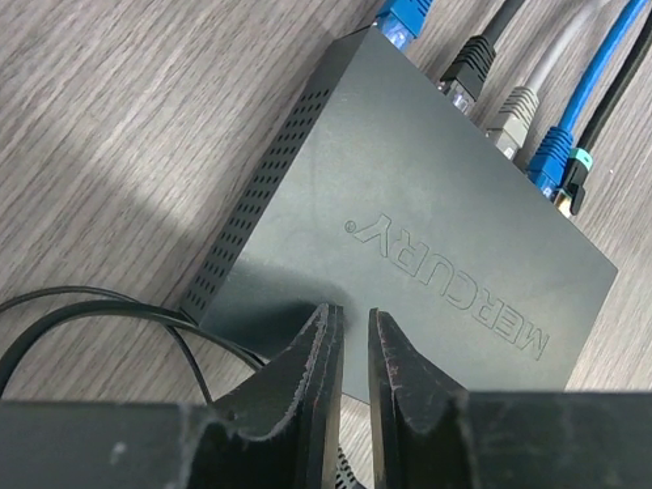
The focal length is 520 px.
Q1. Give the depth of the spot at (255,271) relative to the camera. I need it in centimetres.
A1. About 14.1 cm

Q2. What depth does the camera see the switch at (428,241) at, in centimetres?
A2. About 16.8 cm

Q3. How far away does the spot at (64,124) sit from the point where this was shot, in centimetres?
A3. About 13.9 cm

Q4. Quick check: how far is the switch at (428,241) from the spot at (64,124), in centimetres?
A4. About 11.0 cm

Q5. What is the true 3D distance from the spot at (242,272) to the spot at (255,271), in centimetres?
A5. About 0.4 cm

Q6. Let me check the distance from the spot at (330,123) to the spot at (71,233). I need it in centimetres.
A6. About 7.6 cm

